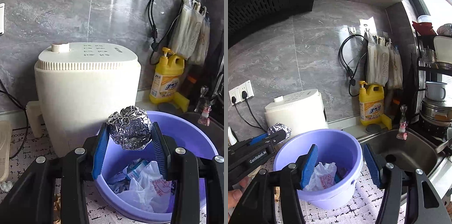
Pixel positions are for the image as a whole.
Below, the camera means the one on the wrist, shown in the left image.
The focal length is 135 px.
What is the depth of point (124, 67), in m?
0.205
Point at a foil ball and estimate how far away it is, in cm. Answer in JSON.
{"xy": [129, 130], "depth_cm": 10.9}
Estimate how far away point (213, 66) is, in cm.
56.5
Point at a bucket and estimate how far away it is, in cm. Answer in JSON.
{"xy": [199, 140], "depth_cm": 20.9}
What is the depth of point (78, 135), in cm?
22.5
